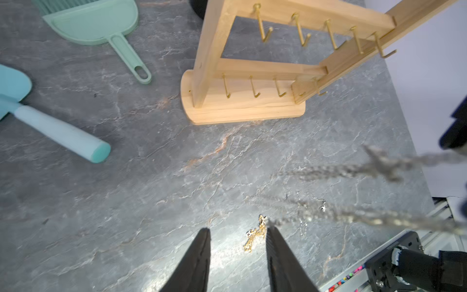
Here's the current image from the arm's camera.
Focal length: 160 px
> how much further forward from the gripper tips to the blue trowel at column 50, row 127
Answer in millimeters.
110 millimeters forward.
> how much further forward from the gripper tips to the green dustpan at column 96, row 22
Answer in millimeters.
229 millimeters forward.
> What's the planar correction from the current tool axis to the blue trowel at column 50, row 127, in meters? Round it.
The alignment correction needed for the blue trowel at column 50, row 127 in the gripper frame is 0.21 meters left and 0.02 meters up.
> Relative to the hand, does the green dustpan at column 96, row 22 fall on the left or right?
The green dustpan at column 96, row 22? left.
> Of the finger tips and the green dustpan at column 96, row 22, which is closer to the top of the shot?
The green dustpan at column 96, row 22 is nearer the top of the shot than the finger tips.
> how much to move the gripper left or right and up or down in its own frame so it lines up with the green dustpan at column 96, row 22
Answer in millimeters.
It's 205 millimeters left and 129 millimeters up in the gripper's frame.
